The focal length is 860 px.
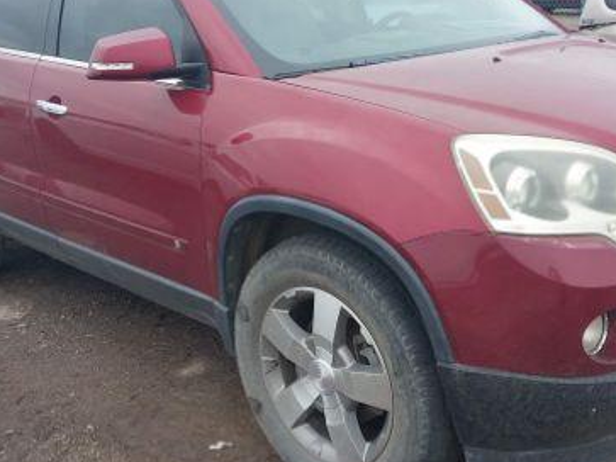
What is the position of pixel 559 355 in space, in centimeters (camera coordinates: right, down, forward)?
(60, 30, 205)

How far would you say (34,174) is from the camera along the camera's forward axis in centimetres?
366

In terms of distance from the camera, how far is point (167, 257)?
309cm

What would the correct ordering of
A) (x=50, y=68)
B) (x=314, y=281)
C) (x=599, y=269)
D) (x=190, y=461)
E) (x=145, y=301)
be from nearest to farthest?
(x=599, y=269), (x=314, y=281), (x=190, y=461), (x=50, y=68), (x=145, y=301)

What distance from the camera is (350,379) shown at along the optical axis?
8.06 feet

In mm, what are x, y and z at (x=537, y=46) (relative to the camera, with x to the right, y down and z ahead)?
(816, -656, 3018)

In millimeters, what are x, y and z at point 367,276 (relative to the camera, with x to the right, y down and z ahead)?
(160, 121, 2315)

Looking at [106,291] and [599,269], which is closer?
[599,269]

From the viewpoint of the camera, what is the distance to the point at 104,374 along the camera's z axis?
3.63 metres

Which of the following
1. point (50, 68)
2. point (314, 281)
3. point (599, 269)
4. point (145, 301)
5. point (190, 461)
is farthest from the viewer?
point (145, 301)

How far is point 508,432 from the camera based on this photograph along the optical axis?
7.09 feet

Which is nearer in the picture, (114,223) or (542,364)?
(542,364)

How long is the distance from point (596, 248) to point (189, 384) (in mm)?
1954

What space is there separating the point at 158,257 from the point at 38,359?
3.44ft

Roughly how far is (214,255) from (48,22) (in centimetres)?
142

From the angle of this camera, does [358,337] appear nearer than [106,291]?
Yes

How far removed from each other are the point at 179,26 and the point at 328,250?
104cm

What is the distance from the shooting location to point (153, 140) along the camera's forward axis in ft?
9.67

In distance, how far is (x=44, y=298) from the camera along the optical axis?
14.9 ft

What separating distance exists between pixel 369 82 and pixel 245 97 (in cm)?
39

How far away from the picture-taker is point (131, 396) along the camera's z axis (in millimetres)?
3419

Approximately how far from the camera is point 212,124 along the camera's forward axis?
272 centimetres

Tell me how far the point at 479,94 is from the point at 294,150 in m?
0.54
